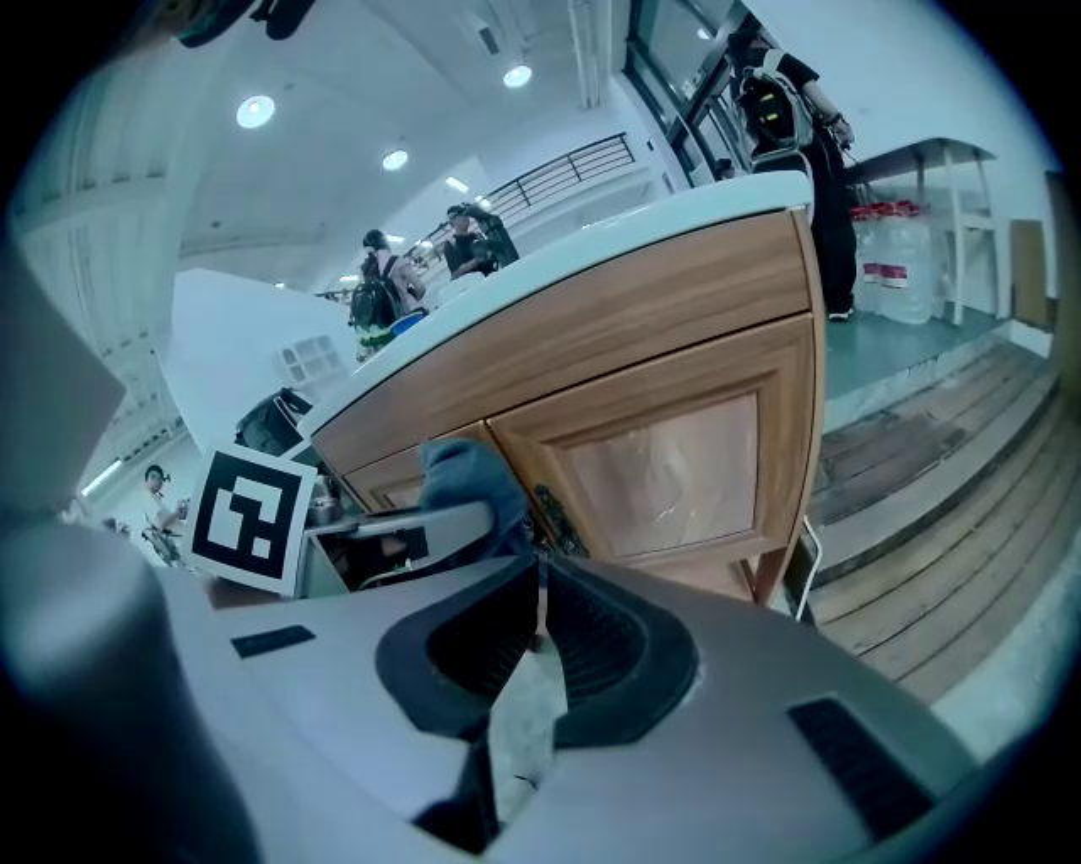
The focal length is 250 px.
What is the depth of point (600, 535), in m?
0.274
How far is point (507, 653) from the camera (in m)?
0.078
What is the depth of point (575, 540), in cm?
27.4
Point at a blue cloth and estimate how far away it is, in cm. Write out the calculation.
Pixel: (463, 473)
Opposite edges: (423, 508), (521, 488)
Apparent size = sqrt((521 - 423)^2 + (508 - 488)^2) = 100 px
True size: about 7.7 cm
Depth = focal length * true size / apparent size = 250 * 7.7 / 100 = 19.2 cm
